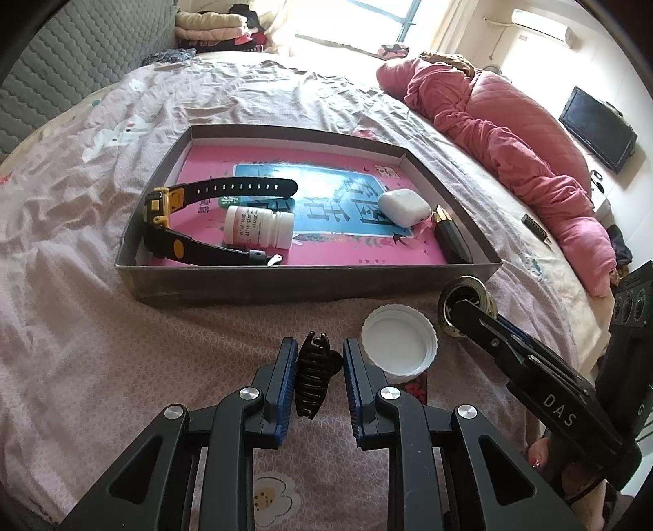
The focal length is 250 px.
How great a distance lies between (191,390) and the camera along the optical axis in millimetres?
113

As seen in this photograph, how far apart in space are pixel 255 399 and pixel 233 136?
29.0 cm

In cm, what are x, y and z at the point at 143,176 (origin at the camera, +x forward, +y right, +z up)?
(19.5, -18.4, 10.6)

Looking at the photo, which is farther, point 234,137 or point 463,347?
point 234,137

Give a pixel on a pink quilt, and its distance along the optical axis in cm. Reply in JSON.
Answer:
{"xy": [511, 138], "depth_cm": 51.2}

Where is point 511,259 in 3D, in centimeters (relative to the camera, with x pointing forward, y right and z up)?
(28.4, 26.8, 3.0)

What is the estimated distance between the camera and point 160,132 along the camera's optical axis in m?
0.248

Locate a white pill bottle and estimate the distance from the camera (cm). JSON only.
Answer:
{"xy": [257, 227], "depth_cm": 15.6}

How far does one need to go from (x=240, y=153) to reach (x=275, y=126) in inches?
2.19

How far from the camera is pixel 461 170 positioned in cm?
46.3

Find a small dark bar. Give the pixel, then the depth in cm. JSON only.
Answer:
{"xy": [536, 230], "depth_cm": 40.4}

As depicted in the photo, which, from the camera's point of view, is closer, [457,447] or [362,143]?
[457,447]

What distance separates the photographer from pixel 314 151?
293mm

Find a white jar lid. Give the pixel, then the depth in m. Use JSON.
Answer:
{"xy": [398, 348], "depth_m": 0.142}

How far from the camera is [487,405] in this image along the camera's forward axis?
14.6 cm

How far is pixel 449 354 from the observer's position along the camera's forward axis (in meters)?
0.171

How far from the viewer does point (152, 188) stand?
154mm

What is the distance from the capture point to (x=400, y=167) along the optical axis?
0.331 meters

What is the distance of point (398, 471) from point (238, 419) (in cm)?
4.8

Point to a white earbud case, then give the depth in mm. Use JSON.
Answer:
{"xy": [403, 208], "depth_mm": 222}

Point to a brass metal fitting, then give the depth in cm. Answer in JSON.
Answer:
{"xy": [445, 302], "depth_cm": 15.9}

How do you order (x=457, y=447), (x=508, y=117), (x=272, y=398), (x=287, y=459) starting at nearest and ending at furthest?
(x=457, y=447)
(x=272, y=398)
(x=287, y=459)
(x=508, y=117)

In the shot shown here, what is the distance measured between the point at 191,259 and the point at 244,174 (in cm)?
13.1
